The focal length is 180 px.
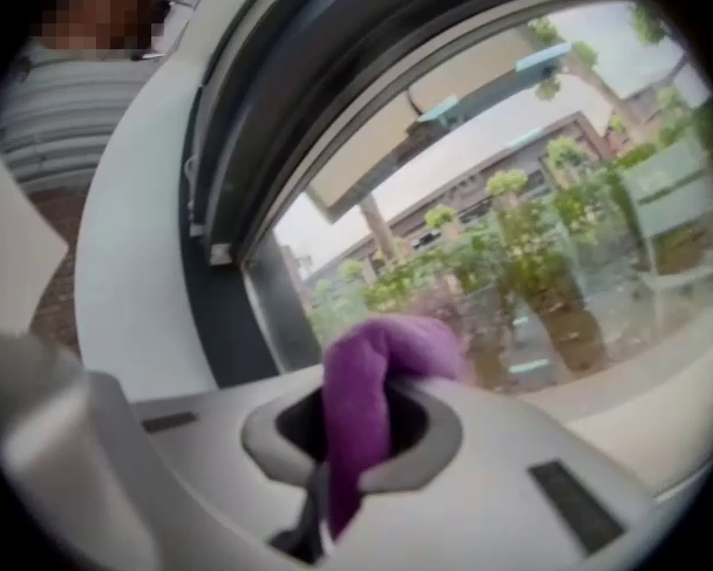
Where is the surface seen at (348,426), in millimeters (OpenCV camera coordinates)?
(-3, 66, 70)

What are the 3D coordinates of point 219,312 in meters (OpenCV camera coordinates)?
(-0.255, 0.052, 0.281)

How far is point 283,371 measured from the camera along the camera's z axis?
321mm

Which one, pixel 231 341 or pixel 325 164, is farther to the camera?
pixel 231 341

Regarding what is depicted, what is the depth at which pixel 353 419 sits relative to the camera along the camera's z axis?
7.1 centimetres

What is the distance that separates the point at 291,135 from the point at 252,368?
14.47 inches

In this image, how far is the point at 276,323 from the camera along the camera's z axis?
0.339 meters

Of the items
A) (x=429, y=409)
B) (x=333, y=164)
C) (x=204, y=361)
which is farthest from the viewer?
(x=204, y=361)

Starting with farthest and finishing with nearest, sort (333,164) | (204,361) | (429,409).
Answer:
(204,361) > (333,164) > (429,409)

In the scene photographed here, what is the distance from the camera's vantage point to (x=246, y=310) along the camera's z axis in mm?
316

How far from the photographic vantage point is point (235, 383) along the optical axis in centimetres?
25.7

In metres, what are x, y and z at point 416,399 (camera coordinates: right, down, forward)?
(0.026, 0.050, 0.068)

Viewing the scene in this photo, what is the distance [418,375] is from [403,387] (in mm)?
11

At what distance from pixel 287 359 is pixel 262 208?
0.937 feet

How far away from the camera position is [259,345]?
311 millimetres

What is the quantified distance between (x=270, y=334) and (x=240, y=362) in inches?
3.09

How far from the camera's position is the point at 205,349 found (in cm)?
24.6

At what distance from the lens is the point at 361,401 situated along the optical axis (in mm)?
72

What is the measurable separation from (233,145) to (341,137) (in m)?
0.103

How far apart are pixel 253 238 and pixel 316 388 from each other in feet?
0.920

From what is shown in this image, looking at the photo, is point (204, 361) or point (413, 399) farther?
point (204, 361)

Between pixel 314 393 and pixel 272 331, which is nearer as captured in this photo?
pixel 314 393

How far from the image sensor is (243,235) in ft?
0.862
